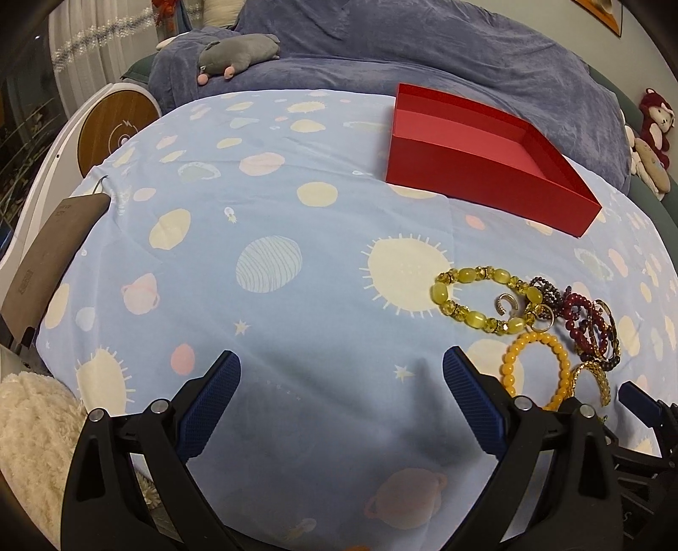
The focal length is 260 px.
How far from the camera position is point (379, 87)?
697 millimetres

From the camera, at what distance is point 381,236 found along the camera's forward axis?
0.186m

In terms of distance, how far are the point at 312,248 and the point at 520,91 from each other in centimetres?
133.1

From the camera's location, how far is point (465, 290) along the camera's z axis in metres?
0.161

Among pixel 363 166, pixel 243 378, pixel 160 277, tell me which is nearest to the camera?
pixel 243 378

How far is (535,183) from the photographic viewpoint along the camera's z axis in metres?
0.175

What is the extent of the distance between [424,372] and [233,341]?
0.354ft

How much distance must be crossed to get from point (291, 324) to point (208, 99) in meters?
0.585

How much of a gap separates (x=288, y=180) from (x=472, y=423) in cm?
22.7

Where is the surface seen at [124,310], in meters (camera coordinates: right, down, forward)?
(-0.159, 0.025, 0.143)

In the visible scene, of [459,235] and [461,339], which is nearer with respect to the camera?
[461,339]

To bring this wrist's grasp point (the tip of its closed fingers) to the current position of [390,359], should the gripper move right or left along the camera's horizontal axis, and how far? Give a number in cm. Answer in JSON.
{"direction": "right", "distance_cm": 2.8}

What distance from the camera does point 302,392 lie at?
123mm

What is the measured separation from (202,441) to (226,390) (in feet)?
0.105

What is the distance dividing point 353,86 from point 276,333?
34.59 inches

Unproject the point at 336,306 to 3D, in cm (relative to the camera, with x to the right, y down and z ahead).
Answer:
(-0.2, 1.8, 15.2)

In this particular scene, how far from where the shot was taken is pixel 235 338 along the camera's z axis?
0.453 ft

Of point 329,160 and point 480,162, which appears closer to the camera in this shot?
point 480,162

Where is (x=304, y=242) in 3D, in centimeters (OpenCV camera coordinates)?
(-2.5, -2.3, 18.0)

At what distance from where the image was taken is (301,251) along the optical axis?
0.578ft

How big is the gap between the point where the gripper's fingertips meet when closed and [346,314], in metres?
0.023

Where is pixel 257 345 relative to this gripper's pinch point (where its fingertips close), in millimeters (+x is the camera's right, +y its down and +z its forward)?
(-45, 4, 6)

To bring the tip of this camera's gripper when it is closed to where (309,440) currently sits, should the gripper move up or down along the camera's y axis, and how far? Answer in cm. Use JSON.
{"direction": "down", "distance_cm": 4.5}

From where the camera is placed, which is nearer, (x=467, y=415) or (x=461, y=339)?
(x=467, y=415)

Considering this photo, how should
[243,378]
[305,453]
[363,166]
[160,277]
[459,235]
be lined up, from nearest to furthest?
[305,453], [243,378], [160,277], [459,235], [363,166]

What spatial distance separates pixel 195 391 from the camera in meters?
0.077

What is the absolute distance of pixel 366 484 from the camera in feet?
0.311
